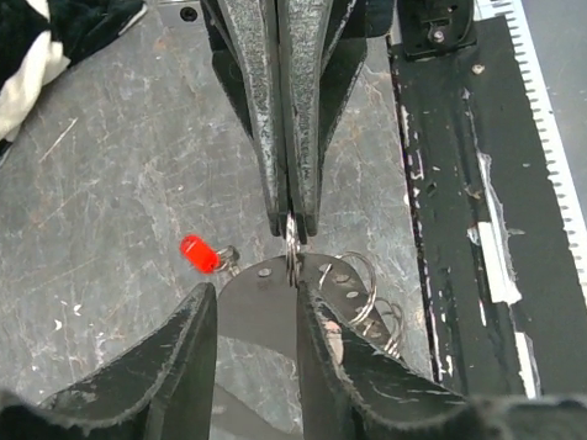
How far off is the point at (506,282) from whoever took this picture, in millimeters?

430

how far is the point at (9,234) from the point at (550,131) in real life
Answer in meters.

0.559

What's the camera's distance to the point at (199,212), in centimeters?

53.0

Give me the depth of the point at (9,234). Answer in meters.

0.577

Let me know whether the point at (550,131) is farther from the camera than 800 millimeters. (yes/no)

no

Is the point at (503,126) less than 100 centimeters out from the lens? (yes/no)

yes

